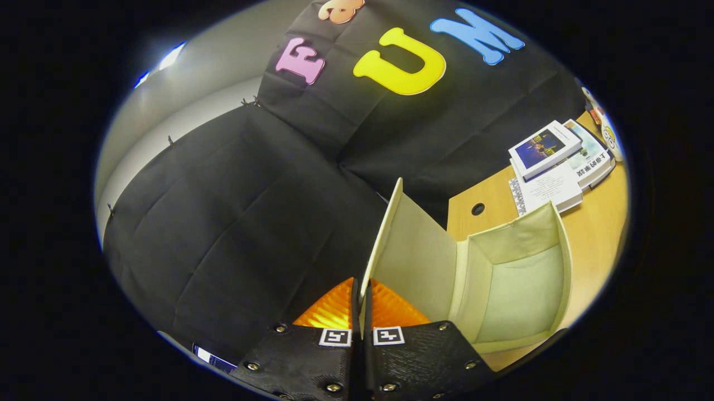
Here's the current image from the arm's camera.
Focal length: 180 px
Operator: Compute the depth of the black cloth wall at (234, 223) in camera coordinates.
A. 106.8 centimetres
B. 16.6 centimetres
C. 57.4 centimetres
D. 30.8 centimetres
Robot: C. 57.4 centimetres
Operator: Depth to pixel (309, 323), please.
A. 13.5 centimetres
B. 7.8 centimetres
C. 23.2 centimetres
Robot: B. 7.8 centimetres
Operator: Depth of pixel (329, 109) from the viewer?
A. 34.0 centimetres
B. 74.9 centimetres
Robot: B. 74.9 centimetres
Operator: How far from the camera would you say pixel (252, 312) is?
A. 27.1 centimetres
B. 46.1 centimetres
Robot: B. 46.1 centimetres
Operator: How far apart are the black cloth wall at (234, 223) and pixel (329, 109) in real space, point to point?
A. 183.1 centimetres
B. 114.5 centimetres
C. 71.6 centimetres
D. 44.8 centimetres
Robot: C. 71.6 centimetres
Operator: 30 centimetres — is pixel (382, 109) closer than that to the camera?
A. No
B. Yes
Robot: A. No
